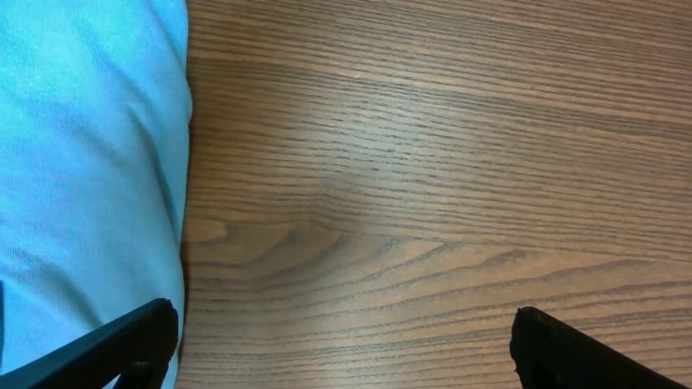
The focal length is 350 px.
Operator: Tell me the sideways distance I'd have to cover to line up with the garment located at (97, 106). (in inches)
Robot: Should be 4.7 inches to the left.
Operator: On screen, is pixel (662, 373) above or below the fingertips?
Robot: In the frame, pixel (662, 373) is below the fingertips.
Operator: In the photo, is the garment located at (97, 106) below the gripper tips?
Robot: No.
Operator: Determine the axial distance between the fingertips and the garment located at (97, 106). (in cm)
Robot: 9.9 centimetres or so.
